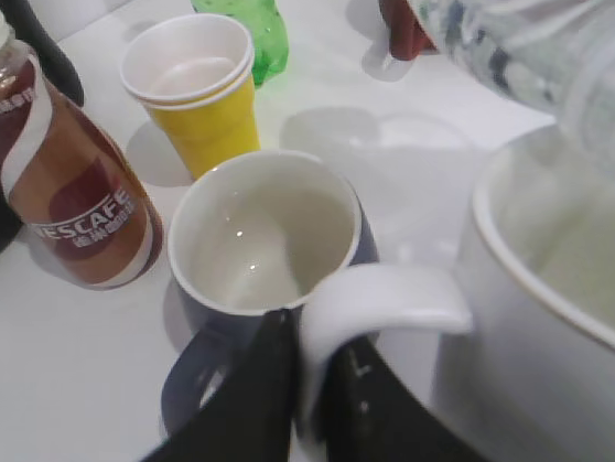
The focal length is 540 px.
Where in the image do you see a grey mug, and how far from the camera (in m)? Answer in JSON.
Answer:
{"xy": [265, 235], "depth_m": 0.264}

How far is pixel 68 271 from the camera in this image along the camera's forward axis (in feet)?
0.943

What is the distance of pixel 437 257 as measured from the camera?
0.283 meters

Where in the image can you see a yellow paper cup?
(197, 86)

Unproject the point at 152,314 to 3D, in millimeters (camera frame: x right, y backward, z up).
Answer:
(-82, -287, -44)

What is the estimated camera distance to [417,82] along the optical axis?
1.187 ft

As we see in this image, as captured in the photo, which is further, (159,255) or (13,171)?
(159,255)

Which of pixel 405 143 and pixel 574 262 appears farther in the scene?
pixel 405 143

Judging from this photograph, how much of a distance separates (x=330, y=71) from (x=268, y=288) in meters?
0.184

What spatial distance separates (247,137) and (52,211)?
115mm

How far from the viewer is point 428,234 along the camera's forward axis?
0.957 feet

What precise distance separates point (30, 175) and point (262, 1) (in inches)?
7.38

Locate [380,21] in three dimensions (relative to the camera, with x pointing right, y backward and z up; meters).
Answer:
(0.055, -0.405, 0.158)

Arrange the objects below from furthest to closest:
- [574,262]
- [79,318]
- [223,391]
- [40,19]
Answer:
[40,19], [79,318], [574,262], [223,391]

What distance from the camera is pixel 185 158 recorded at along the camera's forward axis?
317 millimetres

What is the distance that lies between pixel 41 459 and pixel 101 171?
0.439 feet

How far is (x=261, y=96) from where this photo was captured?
377 millimetres

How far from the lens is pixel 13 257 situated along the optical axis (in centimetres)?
32.3

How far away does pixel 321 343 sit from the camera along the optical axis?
97 mm
